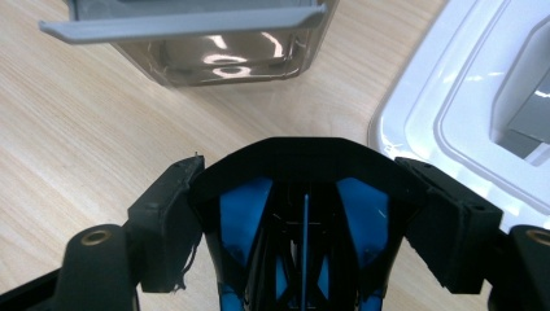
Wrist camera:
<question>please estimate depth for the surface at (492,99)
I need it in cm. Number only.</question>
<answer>19.5</answer>
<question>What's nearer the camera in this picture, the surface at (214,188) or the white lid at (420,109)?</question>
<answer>surface at (214,188)</answer>
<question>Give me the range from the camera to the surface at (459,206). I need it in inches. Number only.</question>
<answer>2.6</answer>
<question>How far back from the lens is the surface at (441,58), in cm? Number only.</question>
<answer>20.6</answer>
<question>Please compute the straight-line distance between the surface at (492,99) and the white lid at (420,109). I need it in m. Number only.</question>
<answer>0.049</answer>
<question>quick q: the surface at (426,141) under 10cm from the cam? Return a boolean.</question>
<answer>false</answer>
